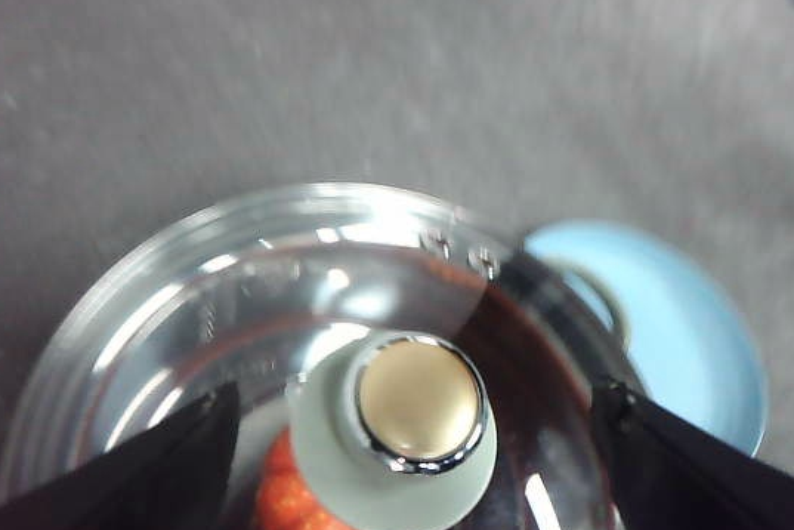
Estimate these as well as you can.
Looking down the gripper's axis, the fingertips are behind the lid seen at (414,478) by 5.2 centimetres.
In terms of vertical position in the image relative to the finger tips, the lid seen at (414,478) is further down.
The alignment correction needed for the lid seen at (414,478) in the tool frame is 0.1 centimetres to the left and 5.9 centimetres down.
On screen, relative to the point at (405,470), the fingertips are higher.
